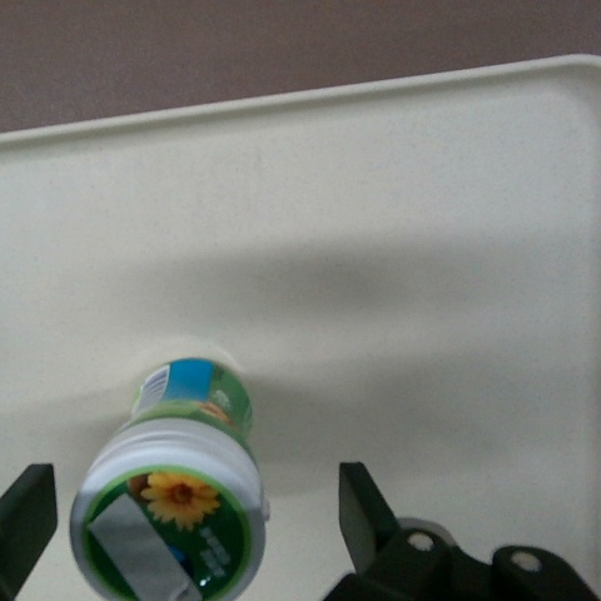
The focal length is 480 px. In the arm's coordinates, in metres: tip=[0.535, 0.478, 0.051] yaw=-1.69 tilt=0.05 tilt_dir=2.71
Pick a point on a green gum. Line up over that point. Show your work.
Green gum: pixel (179, 501)
Where the gripper would land: (199, 466)
Gap right in the picture ≈ -0.004 m
Gap up in the picture ≈ 0.006 m (measured parallel to the ground, though from here the point appears below the landing spot)
Picture right, in the arm's axes = (cos(yaw), sin(yaw)) = (cos(-1.69), sin(-1.69)) = (-0.119, -0.993)
Picture up, in the arm's axes = (-sin(yaw), cos(yaw)) = (0.993, -0.119)
Move = gap right × picture right + gap up × picture up = -0.004 × (-0.119, -0.993) + 0.006 × (0.993, -0.119) = (0.006, 0.003) m
Goal = tip + move = (0.535, 0.478) + (0.006, 0.003) = (0.541, 0.481) m
Length of the move = √(0.006² + 0.003²) = 0.007 m
Lined up to begin with (within 0.02 m)? 0.007 < 0.02, so yes
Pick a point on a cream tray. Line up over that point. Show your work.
Cream tray: pixel (387, 189)
Where the gripper would land: (199, 466)
Gap right in the picture ≈ 0.073 m
Gap up in the picture ≈ 0.089 m
Picture right, in the arm's axes = (cos(yaw), sin(yaw)) = (cos(-1.69), sin(-1.69)) = (-0.119, -0.993)
Picture up, in the arm's axes = (-sin(yaw), cos(yaw)) = (0.993, -0.119)
Move = gap right × picture right + gap up × picture up = 0.073 × (-0.119, -0.993) + 0.089 × (0.993, -0.119) = (0.080, -0.083) m
Goal = tip + move = (0.535, 0.478) + (0.080, -0.083) = (0.615, 0.395) m
Length of the move = √(0.080² + (-0.083)²) = 0.115 m
Lined up to begin with (within 0.02 m)? 0.115 ≥ 0.02, so no
